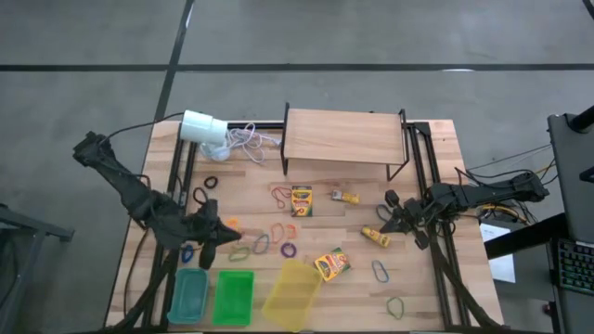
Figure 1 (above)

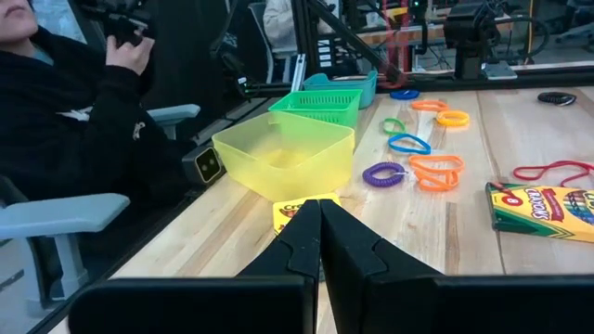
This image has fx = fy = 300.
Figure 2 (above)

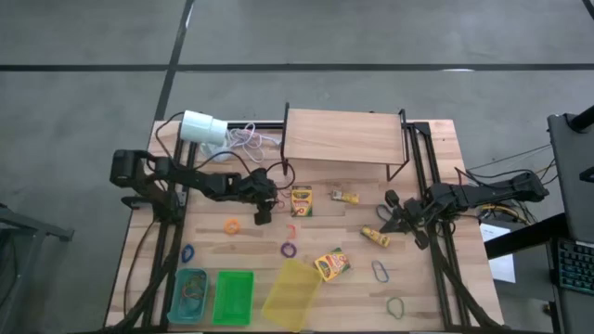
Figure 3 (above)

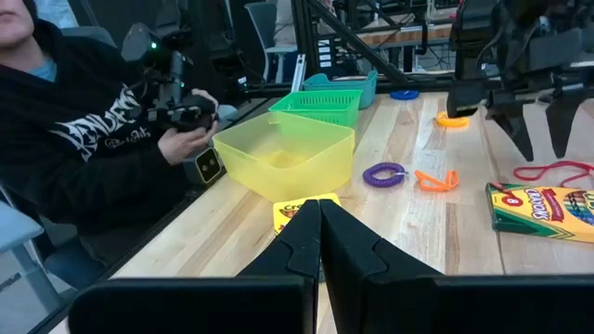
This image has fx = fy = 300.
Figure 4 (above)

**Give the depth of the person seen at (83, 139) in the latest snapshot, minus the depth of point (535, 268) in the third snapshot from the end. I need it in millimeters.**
258

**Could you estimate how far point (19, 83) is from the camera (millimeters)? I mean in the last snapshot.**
462

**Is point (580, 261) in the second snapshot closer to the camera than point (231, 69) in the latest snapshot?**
yep

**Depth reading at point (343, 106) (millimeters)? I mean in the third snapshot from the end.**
591

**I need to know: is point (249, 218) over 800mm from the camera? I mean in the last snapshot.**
nope

